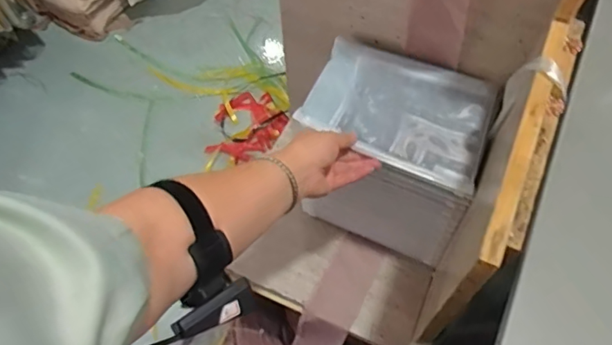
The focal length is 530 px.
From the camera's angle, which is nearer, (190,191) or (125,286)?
(125,286)

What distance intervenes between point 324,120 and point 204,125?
0.750m

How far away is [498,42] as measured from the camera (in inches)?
24.88

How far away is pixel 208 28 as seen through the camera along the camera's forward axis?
145.2cm

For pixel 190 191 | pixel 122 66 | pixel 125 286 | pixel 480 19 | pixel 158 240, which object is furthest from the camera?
pixel 122 66

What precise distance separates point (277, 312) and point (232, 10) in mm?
864

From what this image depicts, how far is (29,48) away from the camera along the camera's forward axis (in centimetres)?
146.6

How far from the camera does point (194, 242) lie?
419 millimetres

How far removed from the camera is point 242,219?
46.4 centimetres

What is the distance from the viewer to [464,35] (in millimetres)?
631

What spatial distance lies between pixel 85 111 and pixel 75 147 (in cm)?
10.4

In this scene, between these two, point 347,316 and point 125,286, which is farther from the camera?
point 347,316

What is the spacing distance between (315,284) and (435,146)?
11.91 inches

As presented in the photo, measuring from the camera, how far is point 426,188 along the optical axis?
643 millimetres

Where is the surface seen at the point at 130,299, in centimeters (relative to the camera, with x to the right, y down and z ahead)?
(-9.4, 6.8, 28.3)

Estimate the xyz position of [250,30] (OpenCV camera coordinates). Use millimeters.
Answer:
(-155, -394, 1469)

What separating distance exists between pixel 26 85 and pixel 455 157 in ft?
4.128

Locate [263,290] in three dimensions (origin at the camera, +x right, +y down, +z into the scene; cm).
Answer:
(-6.5, 17.9, 80.5)

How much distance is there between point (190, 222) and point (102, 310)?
16.2cm

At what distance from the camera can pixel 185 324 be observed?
0.430 m

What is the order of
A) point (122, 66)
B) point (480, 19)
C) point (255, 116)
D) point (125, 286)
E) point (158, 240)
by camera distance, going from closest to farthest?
point (125, 286), point (158, 240), point (480, 19), point (255, 116), point (122, 66)

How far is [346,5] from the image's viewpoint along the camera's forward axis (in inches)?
27.14

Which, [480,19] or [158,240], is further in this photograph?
[480,19]
